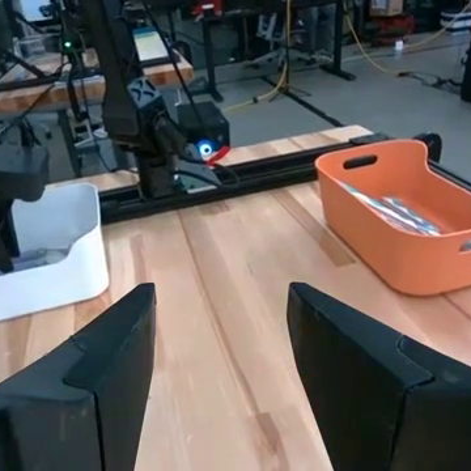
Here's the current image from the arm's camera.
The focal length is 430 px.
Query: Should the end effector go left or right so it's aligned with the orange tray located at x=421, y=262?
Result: Right
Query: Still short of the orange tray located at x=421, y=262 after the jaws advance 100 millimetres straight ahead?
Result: Yes
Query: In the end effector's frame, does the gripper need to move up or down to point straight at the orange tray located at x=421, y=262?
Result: Down
